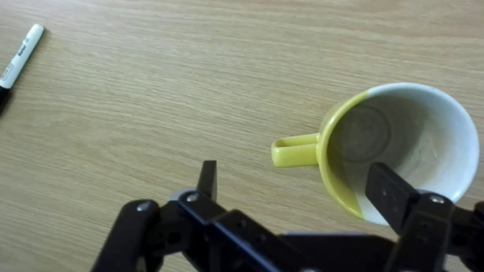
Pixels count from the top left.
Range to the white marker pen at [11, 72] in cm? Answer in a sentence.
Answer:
From the lens, the white marker pen at [11, 72] is about 31.1 cm away.
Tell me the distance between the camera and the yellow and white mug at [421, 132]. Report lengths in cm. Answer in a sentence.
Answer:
The range from the camera to the yellow and white mug at [421, 132] is 22.9 cm.
